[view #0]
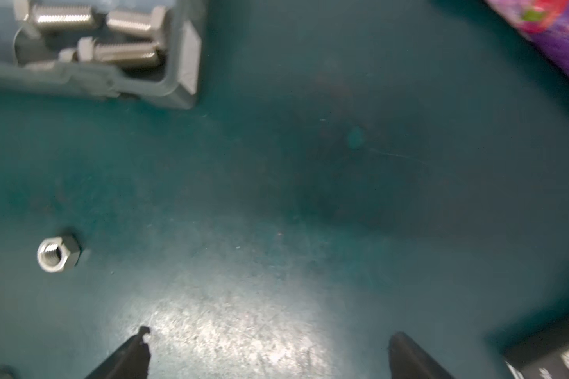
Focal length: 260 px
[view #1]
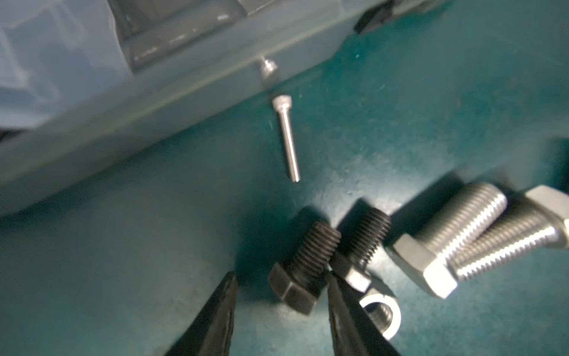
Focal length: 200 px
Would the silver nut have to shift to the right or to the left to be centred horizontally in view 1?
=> left
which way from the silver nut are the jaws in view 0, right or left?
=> right
